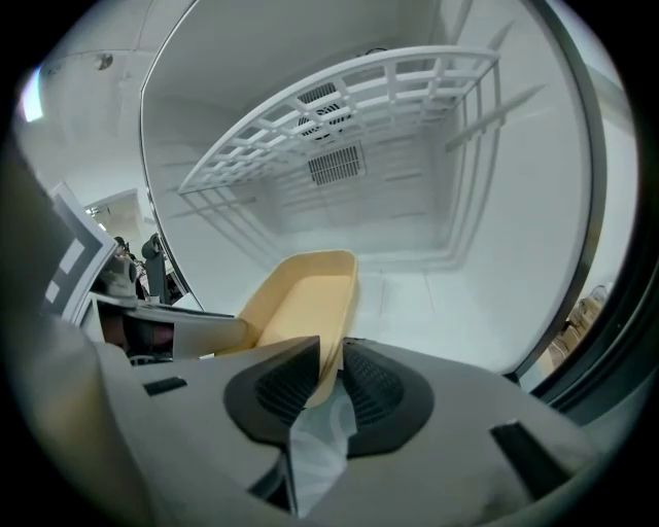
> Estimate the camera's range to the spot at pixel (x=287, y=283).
around 19.8 cm
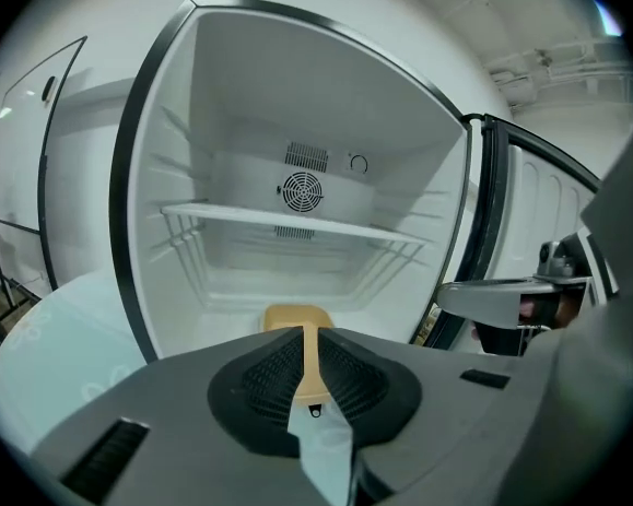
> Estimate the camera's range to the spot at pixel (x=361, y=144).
around 30.2 cm
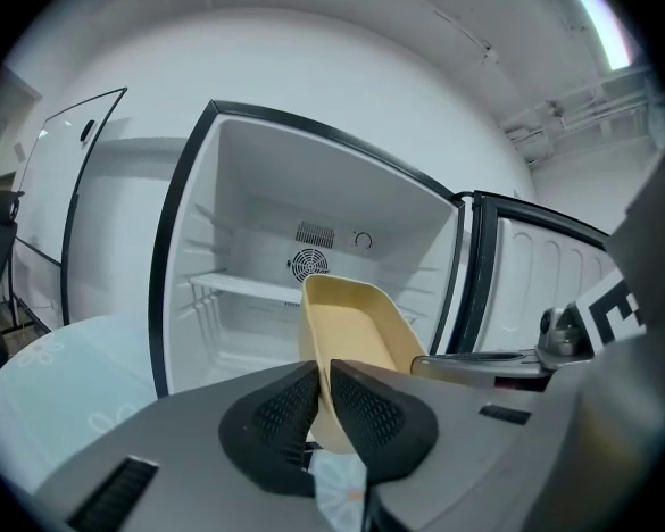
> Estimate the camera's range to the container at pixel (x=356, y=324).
around 19.0 cm
